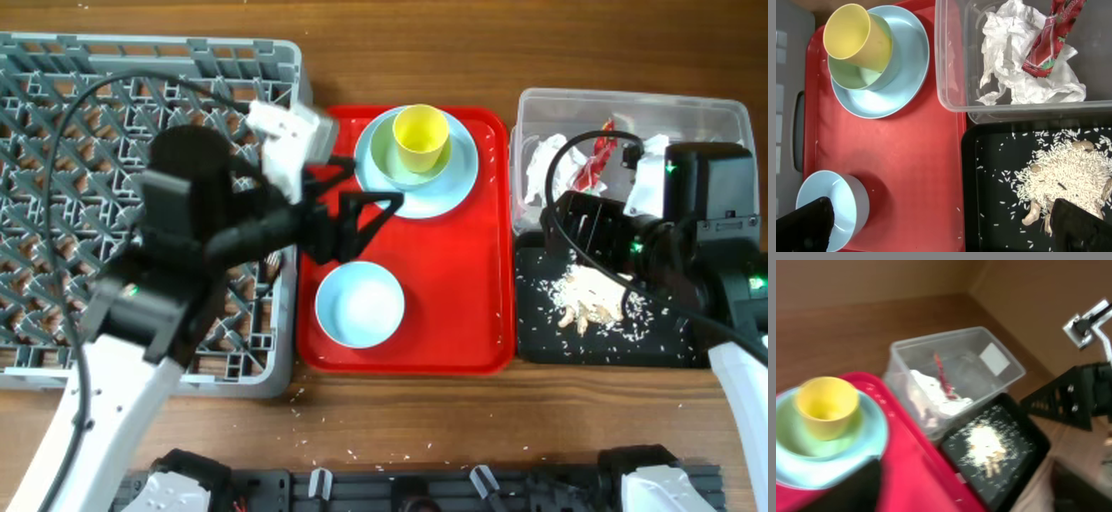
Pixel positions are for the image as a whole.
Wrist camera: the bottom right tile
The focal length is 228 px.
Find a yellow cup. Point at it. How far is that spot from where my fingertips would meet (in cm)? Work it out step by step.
Where the fingertips would meet: pixel (963, 467), depth: about 9.5 cm
Yellow cup: pixel (827, 403), depth: about 34.9 cm
Ahead = object depth - fingertip depth = 34.9 - 9.5 = 25.4 cm
Right of the fingertips: about -21.3 cm
Down from the fingertips: about -0.7 cm
Distance = sqrt(ahead^2 + right^2 + down^2) = sqrt(25.4^2 + (-21.3)^2 + (-0.7)^2) = 33.2 cm
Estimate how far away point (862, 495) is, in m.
0.070
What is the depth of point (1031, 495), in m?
0.482
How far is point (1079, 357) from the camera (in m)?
0.791
